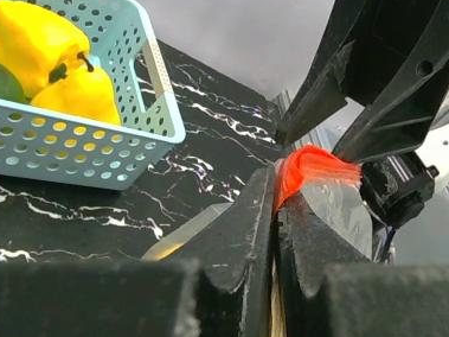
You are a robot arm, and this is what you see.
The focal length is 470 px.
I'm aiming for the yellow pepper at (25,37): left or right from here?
left
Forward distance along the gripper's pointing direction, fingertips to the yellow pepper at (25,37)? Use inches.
8.7 inches
